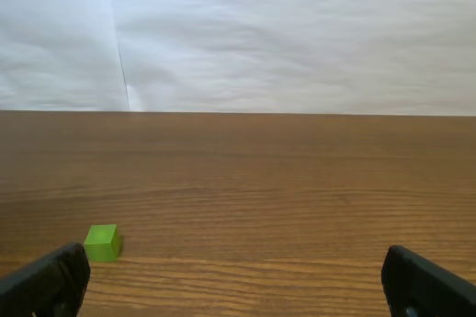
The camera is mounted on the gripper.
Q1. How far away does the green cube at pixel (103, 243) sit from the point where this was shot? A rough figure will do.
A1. 0.29 m.

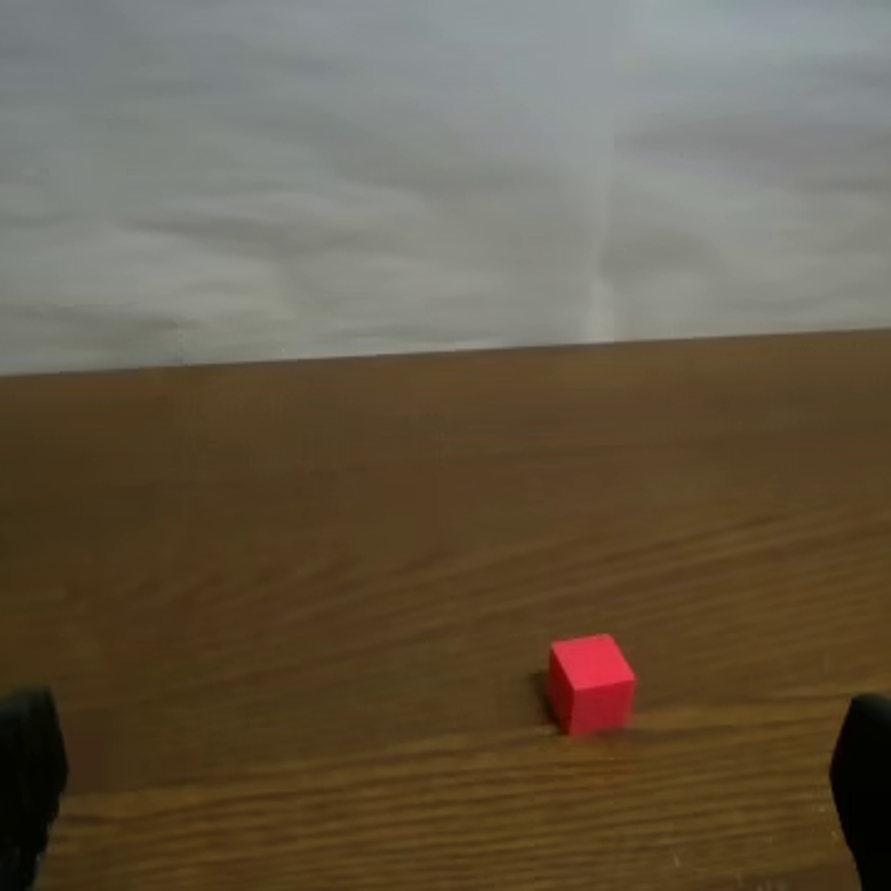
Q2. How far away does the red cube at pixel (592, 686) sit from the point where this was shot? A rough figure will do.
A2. 0.31 m.

